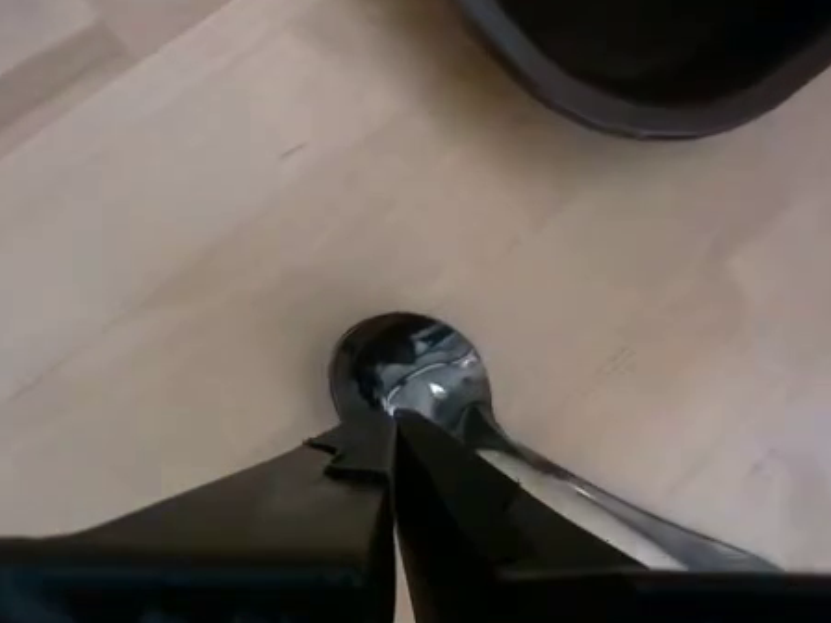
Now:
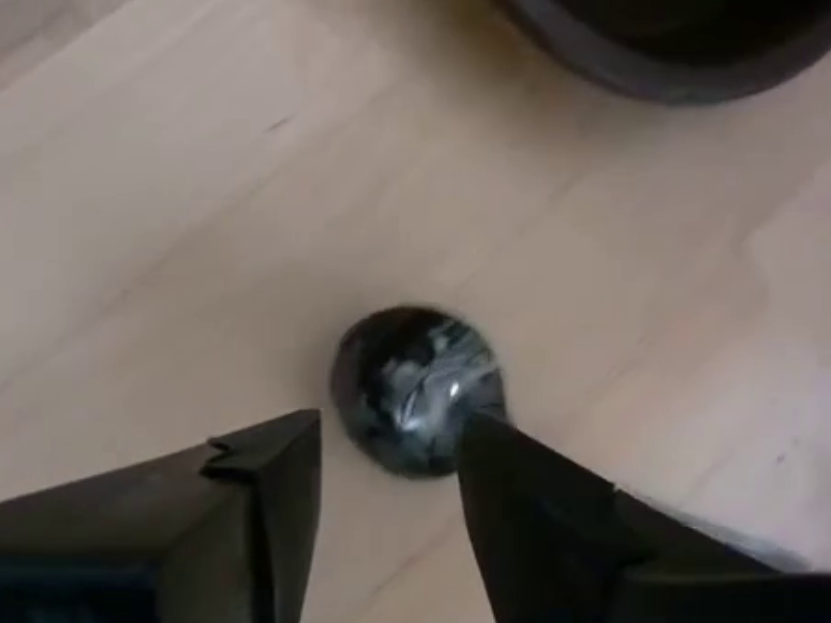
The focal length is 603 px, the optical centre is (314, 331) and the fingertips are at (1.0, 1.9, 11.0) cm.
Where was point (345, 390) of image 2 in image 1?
[341, 382]
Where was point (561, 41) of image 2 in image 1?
[541, 84]
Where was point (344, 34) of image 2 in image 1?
[350, 74]
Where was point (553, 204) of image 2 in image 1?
[539, 226]
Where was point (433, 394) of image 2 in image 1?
[419, 388]
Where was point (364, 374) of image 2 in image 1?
[356, 370]
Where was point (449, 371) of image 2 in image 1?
[430, 368]
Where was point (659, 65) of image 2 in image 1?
[634, 106]
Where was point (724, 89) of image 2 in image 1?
[692, 129]
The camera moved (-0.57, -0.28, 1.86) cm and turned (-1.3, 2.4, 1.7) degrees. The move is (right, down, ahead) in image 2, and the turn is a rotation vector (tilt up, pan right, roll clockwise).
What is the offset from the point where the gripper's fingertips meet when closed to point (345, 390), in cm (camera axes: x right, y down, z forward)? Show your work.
Match in image 1: (341, 382)
Lens distortion: small
Without the rotation = (341, 382) rotated by (1.3, -2.4, -1.7) degrees = (317, 368)
Shift in x = 317 - 345 = -28 px
Pixels from centre = 317 - 314 = 3 px
Depth = (focal length * move right - pixels from centre * move ahead) / shift = (603 * (-0.57) - 3 * 1.86) / (-28) = (-343.71 - 5.58) / (-28) = -349.29 / (-28) = 12.5 cm
Right of the camera = (x - centre x) * depth / focal length = (345 - 314) * 12.5 / 603 = 0.6 cm
Down from the camera = (y - centre y) * depth / focal length = (390 - 331) * 12.5 / 603 = 1.2 cm
Offset = (right, down, depth) - fingertips = (0.6, 1.2, 12.5) - (1.0, 1.9, 11.0) = (-0.4, -0.7, 1.5) cm
Is that point where the fingertips would close? no
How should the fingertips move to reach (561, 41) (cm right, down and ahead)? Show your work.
Match in image 1: (541, 84)
Lens distortion: small
Without the rotation = (541, 84) rotated by (1.3, -2.4, -1.7) degrees = (507, 65)
Shift in x = 507 - 561 = -54 px
Pixels from centre = 507 - 314 = 193 px
Depth = (focal length * move right - pixels from centre * move ahead) / shift = (603 * (-0.57) - 193 * 1.86) / (-54) = (-343.71 - 358.98) / (-54) = -702.69 / (-54) = 13.0 cm
Right of the camera = (x - centre x) * depth / focal length = (561 - 314) * 13.0 / 603 = 5.3 cm
Down from the camera = (y - centre y) * depth / focal length = (41 - 331) * 13.0 / 603 = -6.3 cm
Offset = (right, down, depth) - fingertips = (5.3, -6.3, 13.0) - (1.0, 1.9, 11.0) = (4.3, -8.2, 2.0) cm
Is that point where the fingertips would close? no
